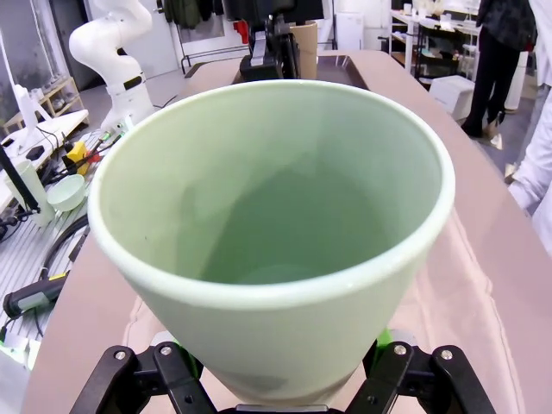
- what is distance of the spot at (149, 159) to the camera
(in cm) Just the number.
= 9.6
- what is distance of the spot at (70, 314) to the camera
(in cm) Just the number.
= 28.6
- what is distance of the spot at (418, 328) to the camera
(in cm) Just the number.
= 23.8
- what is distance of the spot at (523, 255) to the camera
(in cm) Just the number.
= 27.7
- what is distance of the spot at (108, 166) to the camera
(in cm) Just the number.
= 7.9
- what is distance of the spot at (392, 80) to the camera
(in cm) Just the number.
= 64.9
